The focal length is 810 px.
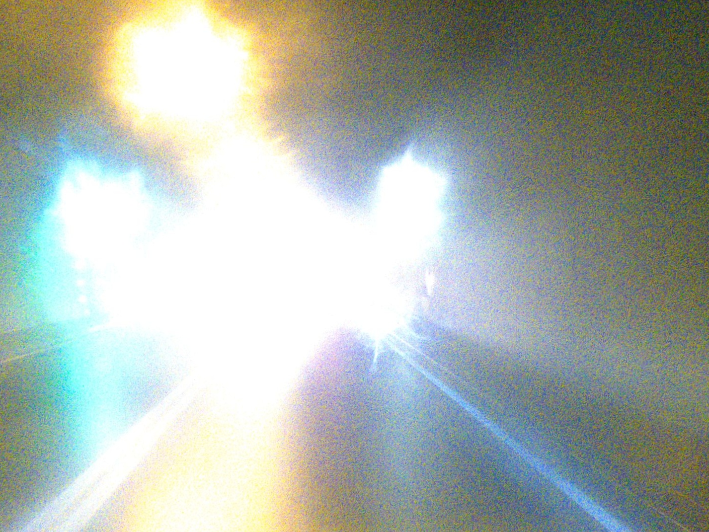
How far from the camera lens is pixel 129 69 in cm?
1436

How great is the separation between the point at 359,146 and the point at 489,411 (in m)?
15.5

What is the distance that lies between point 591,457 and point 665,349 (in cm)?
228

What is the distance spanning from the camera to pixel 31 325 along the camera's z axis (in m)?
19.2

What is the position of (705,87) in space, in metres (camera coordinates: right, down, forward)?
(3.19, -1.55, 7.53)

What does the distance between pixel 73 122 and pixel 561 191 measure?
1116 centimetres

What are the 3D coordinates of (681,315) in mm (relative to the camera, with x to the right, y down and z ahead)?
(3225, 469, 8153)

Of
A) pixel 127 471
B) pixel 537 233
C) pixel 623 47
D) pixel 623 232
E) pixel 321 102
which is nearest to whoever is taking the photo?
pixel 127 471

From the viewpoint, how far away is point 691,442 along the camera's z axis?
22.4 ft

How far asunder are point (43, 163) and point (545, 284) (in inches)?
515

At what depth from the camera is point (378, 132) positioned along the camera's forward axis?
21.7 meters

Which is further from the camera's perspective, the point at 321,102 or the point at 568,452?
the point at 321,102

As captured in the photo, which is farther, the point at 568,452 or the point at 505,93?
the point at 505,93

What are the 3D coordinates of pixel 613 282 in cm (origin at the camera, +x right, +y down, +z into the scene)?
(311, 19, 990)

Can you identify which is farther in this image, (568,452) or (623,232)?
(623,232)

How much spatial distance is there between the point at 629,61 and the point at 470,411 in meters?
4.06

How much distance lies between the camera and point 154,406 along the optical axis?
30.0ft

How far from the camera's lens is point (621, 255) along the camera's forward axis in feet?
32.1

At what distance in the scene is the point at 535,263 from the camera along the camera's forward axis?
1327 centimetres

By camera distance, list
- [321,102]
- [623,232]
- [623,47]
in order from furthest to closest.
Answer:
[321,102], [623,232], [623,47]

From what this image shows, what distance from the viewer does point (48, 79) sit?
14812 millimetres

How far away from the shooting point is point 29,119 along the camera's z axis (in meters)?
17.2

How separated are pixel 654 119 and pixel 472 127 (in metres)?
7.60
